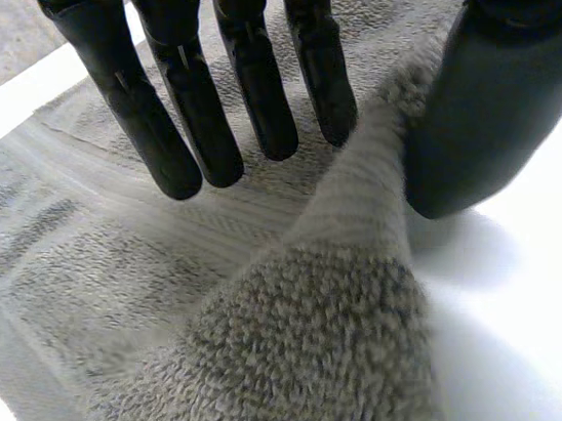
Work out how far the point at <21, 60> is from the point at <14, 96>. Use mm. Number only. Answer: 99
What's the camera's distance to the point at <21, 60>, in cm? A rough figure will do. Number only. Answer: 62
